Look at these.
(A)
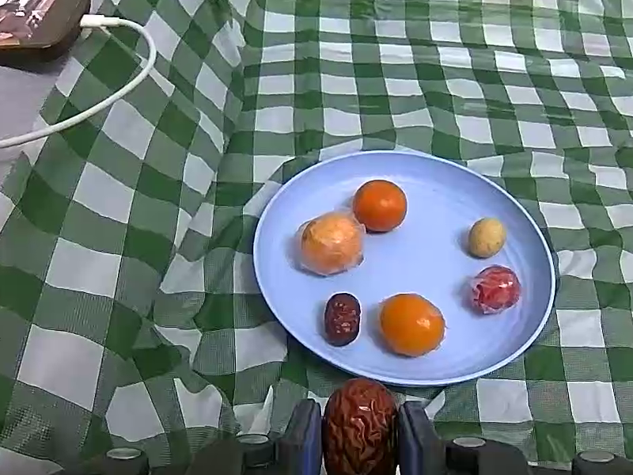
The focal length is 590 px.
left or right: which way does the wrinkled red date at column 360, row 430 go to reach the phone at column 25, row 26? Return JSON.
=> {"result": "left"}
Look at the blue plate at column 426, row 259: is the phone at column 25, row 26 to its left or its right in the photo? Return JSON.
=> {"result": "left"}
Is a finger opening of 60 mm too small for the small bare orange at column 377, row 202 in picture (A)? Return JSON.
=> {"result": false}
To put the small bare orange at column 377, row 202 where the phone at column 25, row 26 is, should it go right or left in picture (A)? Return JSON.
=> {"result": "left"}
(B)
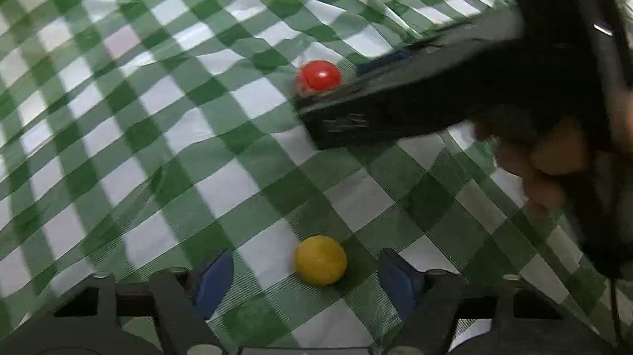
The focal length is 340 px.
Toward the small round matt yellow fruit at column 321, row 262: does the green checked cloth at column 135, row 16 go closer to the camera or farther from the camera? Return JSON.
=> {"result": "closer"}
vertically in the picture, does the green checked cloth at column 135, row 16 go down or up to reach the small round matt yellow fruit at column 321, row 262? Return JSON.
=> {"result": "down"}
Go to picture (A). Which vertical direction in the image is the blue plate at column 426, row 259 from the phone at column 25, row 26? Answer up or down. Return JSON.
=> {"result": "down"}
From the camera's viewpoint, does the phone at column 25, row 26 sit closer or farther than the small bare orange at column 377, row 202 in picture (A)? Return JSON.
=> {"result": "closer"}
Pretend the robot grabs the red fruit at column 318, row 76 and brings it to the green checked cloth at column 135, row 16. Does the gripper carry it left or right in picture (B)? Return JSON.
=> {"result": "left"}
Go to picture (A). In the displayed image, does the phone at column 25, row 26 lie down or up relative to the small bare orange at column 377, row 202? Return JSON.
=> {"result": "up"}
